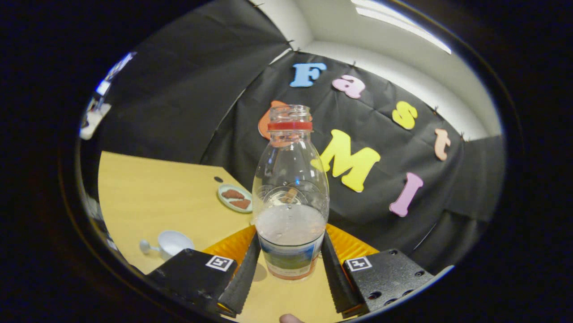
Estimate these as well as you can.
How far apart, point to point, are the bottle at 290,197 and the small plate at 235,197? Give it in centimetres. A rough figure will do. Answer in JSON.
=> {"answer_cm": 65}
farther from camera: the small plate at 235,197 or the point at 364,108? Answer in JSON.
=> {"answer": "point at 364,108"}
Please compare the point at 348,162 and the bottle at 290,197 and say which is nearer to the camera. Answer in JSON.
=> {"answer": "bottle at 290,197"}
